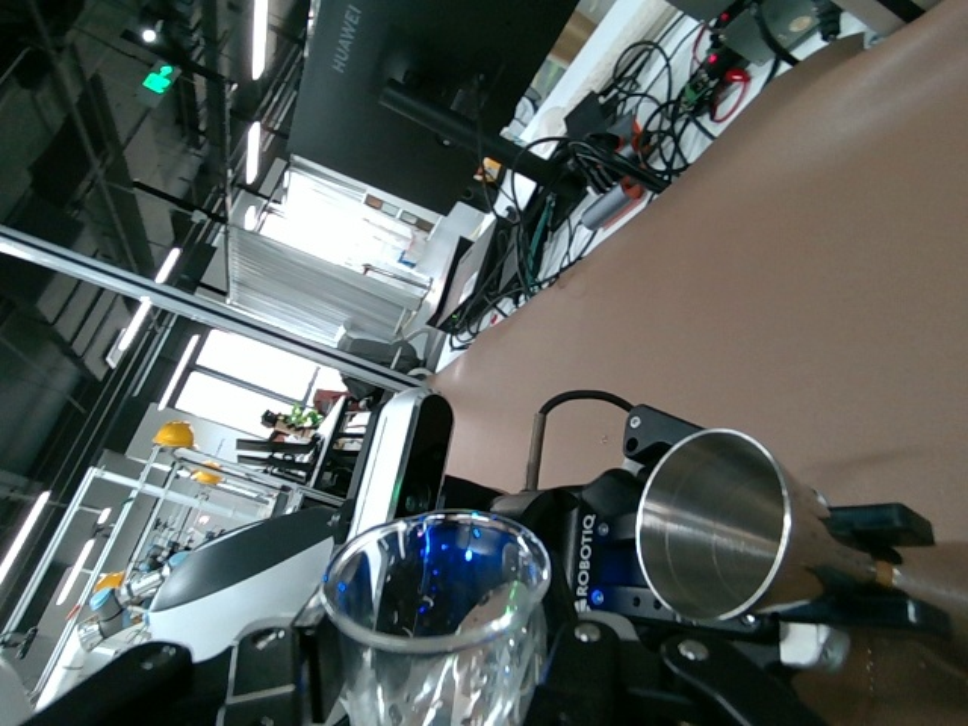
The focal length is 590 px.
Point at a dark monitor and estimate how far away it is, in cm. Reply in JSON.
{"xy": [469, 56], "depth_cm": 83.8}
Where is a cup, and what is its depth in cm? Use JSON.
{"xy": [431, 596], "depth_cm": 15.0}
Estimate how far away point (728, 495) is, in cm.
19.8
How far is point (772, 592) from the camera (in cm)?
16.2
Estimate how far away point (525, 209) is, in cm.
94.6
